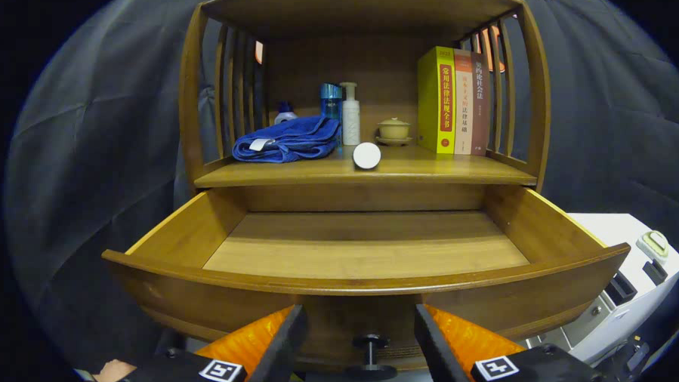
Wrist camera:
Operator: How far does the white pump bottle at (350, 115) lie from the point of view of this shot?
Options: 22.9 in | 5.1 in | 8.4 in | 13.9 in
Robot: 22.9 in
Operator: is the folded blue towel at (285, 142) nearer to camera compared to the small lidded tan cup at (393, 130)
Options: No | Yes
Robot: Yes
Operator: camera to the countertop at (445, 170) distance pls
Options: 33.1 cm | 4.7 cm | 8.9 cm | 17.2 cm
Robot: 33.1 cm
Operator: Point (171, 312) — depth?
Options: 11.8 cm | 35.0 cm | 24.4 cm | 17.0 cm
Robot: 17.0 cm
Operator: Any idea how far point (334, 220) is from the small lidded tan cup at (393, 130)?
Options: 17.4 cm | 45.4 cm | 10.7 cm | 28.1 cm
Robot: 28.1 cm
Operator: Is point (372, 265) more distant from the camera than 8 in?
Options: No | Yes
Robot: Yes
